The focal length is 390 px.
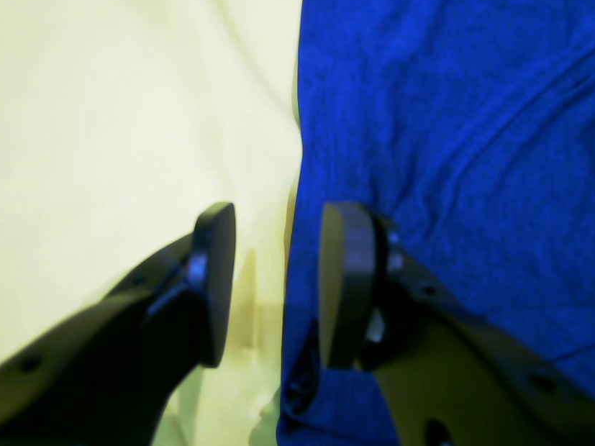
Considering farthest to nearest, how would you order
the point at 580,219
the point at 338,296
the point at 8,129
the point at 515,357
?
1. the point at 580,219
2. the point at 8,129
3. the point at 338,296
4. the point at 515,357

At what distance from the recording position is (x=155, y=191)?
16.3 cm

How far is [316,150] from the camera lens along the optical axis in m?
0.193

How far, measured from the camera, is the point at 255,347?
0.584 feet

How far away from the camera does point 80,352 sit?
0.061 meters

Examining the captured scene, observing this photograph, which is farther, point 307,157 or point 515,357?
point 307,157

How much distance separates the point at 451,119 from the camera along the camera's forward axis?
0.229 metres

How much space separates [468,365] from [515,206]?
0.207 m

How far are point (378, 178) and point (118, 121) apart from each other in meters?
0.125

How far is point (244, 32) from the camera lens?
0.183 m

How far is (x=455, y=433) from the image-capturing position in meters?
0.067

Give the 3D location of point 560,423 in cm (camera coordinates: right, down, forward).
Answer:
(3.5, 2.7, 5.1)

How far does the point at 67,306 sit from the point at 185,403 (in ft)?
0.209

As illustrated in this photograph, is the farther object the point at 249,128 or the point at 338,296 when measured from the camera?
the point at 249,128

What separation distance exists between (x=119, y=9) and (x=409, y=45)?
0.147 meters

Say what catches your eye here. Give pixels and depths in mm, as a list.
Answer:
- cloth (0,122): 144 mm
- T-shirt (503,157): 243 mm

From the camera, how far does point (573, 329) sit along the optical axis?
0.810 feet

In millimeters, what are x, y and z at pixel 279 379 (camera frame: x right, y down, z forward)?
(-9, 74, 181)
